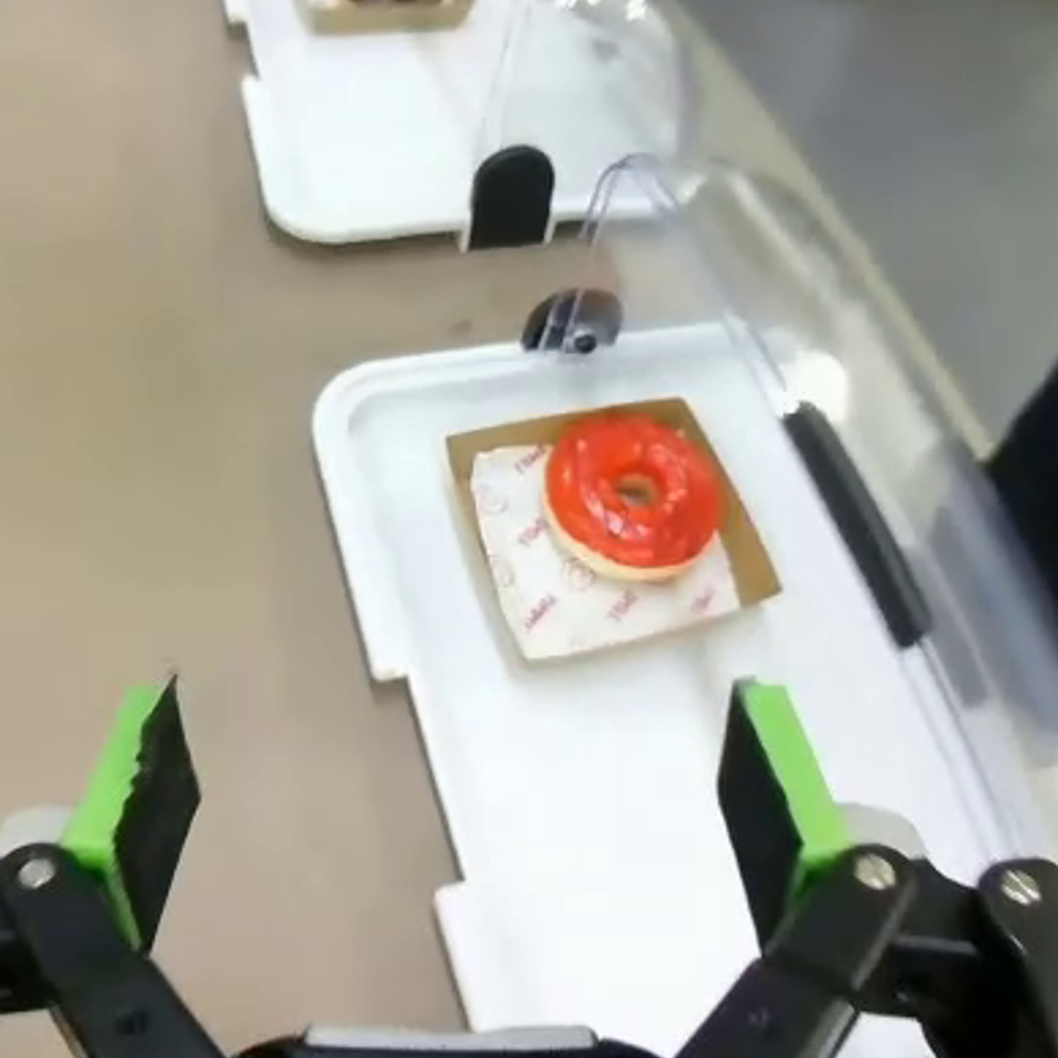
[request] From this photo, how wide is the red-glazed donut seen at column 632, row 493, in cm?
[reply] ~9.2 cm
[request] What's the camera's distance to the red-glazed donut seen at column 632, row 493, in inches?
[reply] ~19.6 in
